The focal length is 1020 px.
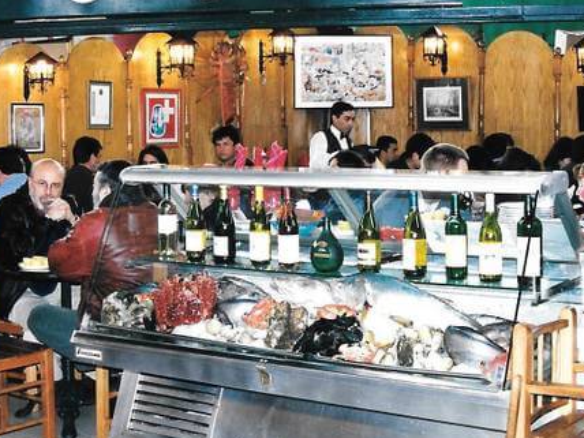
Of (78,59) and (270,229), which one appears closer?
(270,229)

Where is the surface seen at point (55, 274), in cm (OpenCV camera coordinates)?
(-125, 30, 533)

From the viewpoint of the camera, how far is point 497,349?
154 inches

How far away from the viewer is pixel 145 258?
16.2ft

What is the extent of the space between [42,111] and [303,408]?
777 cm

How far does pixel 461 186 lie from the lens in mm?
3908

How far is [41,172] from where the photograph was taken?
5695 millimetres

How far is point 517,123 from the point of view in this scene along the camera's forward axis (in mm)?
13236

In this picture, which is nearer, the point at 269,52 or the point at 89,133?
the point at 89,133

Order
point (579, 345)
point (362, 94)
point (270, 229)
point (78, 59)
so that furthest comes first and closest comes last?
point (362, 94) → point (78, 59) → point (270, 229) → point (579, 345)

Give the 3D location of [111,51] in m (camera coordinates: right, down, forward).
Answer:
(-2.19, -2.04, 12.26)

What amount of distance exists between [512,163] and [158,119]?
6.06m

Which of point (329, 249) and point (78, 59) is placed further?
point (78, 59)

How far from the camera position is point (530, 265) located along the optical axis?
4084mm

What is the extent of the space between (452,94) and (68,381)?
30.0 feet

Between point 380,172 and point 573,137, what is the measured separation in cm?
936

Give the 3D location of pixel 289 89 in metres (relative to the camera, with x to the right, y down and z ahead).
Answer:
(-0.03, -1.86, 14.70)

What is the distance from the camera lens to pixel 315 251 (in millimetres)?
4572

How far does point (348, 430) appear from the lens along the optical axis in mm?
4194

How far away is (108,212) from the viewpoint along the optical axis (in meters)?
5.01

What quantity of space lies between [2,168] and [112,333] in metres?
2.68

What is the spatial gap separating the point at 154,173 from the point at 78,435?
65.9 inches

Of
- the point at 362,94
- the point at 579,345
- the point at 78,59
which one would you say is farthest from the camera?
the point at 362,94
